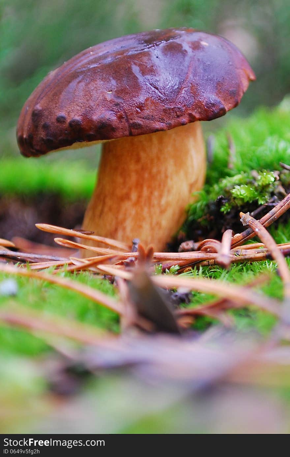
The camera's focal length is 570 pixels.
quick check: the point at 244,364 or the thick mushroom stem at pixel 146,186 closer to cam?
point at 244,364
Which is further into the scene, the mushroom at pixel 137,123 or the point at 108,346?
mushroom at pixel 137,123
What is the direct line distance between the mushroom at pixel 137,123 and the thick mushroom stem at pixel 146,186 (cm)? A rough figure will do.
4
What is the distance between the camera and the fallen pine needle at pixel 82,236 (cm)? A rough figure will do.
19
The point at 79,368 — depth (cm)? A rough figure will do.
11
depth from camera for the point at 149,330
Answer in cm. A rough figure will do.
12
